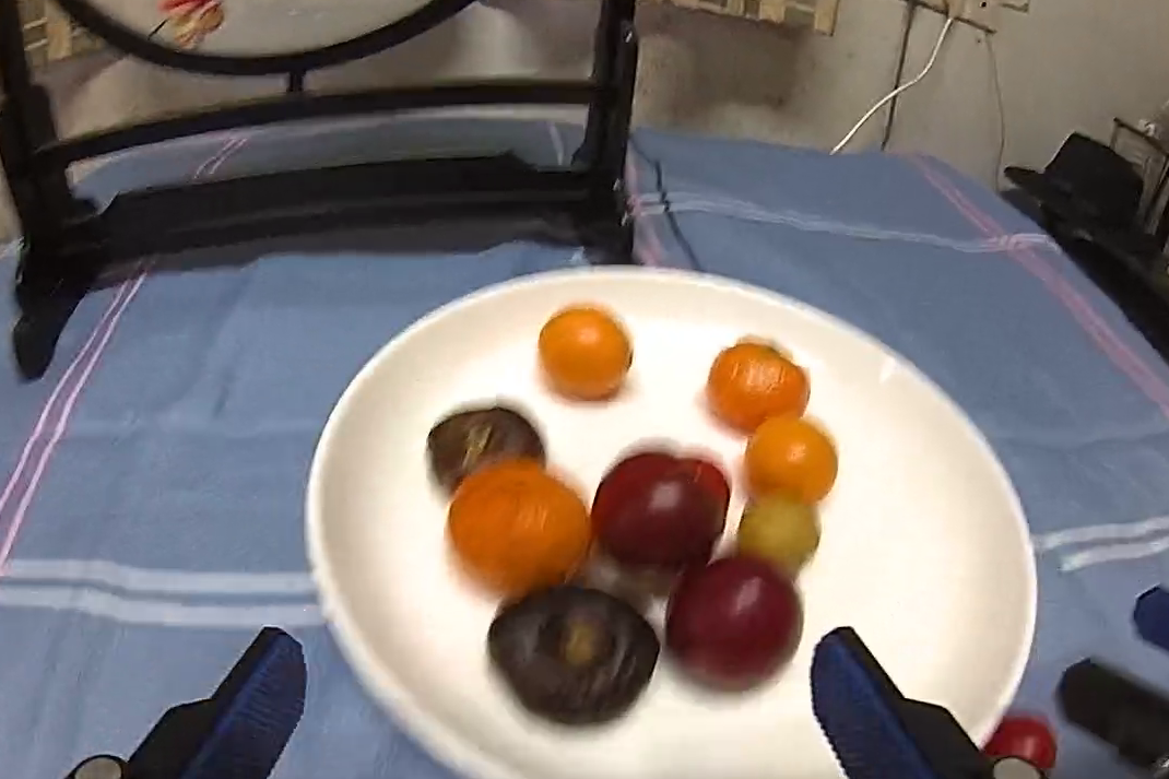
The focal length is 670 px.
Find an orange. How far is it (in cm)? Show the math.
Location: (587, 350)
Edge pixels: (539, 352), (632, 352)
Span in pixels = 632 - 539 = 93 px
Physical span ~ 3.8 cm
Depth = focal length * physical span / span in pixels = 670 * 3.8 / 93 = 27.4 cm
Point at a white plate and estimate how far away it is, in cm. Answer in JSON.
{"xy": [927, 553], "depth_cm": 23.1}
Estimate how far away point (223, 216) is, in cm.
33.3
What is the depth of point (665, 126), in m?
1.01
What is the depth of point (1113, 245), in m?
0.81
